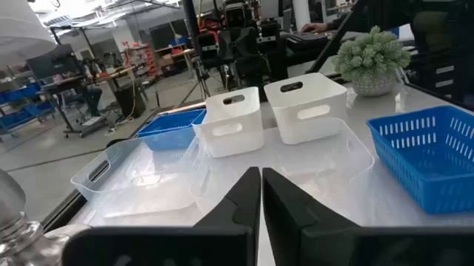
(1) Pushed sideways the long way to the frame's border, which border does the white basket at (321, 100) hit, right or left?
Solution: left
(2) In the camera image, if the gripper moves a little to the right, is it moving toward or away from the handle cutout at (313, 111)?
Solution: toward
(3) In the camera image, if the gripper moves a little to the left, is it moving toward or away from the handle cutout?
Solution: away from
